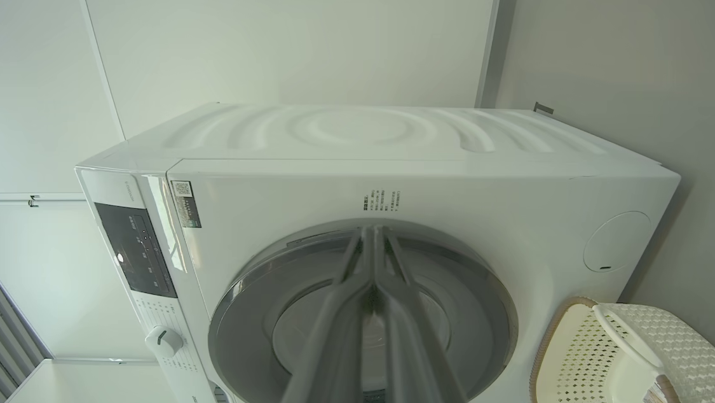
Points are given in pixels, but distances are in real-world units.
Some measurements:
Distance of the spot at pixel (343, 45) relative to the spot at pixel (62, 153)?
I get 925 mm.
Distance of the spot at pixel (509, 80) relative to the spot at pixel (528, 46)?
I get 93 mm.
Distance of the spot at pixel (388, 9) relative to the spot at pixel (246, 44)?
I get 400 mm.
